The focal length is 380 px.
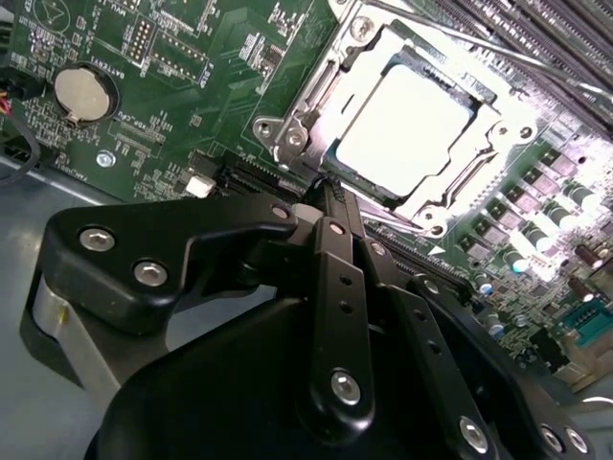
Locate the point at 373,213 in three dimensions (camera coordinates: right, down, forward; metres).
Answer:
(0.032, -0.006, 0.177)

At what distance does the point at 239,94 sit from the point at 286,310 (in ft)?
0.322

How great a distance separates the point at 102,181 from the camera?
169 millimetres

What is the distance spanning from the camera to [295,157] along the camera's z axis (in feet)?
0.523

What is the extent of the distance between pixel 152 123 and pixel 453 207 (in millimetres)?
137

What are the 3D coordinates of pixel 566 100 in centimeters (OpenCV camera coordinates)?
(10.4, -5.1, 15.0)

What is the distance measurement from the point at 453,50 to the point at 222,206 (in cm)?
10.5

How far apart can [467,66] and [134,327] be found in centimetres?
14.4

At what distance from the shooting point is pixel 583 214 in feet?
0.594

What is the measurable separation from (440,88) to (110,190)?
14.7cm

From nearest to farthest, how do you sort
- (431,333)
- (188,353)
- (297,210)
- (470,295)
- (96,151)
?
(188,353), (431,333), (297,210), (96,151), (470,295)

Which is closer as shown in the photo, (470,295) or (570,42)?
(570,42)

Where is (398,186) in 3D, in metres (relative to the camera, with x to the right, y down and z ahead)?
(0.040, -0.017, 0.164)

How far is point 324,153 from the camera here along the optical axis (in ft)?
0.513

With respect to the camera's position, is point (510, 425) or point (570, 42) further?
point (570, 42)

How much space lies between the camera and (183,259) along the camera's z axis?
3.16 inches

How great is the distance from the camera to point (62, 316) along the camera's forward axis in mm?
74

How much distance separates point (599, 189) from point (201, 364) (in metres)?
0.193

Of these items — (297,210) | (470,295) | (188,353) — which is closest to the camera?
(188,353)

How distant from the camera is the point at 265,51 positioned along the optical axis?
143 mm

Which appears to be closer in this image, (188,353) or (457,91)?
(188,353)

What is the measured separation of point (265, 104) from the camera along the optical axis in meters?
0.153

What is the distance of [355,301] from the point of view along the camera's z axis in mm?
88
